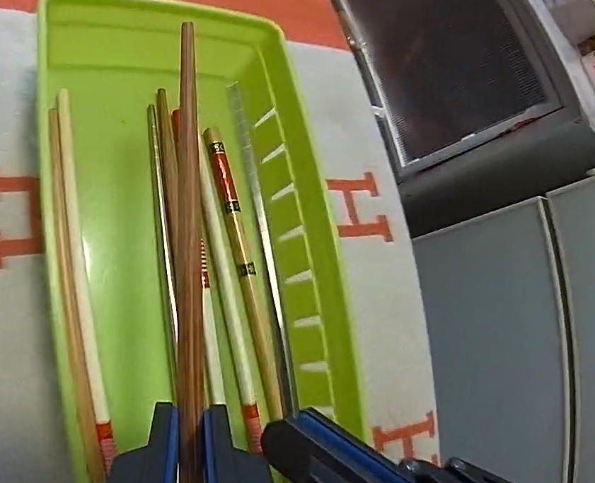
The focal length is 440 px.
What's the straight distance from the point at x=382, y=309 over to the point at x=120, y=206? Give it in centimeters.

14.9 centimeters

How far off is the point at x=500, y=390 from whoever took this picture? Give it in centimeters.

52.8 centimeters

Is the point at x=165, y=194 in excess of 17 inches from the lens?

no

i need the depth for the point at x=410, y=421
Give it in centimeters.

23.2 centimeters

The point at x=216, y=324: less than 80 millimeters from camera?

no

